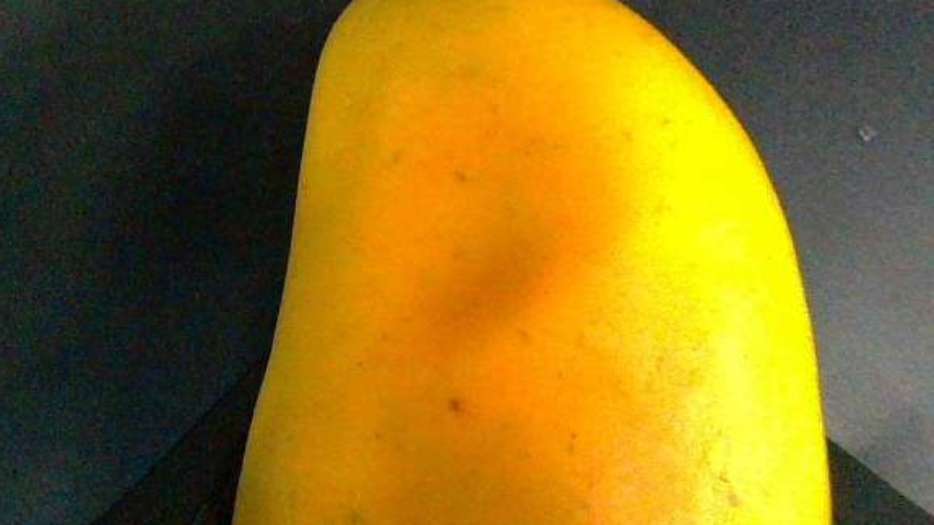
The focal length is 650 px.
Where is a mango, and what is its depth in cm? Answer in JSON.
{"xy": [543, 293], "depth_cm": 5.9}
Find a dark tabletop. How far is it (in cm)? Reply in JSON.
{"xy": [57, 49], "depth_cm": 12.1}
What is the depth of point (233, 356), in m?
0.11
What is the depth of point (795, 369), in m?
0.06
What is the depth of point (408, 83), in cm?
6.6
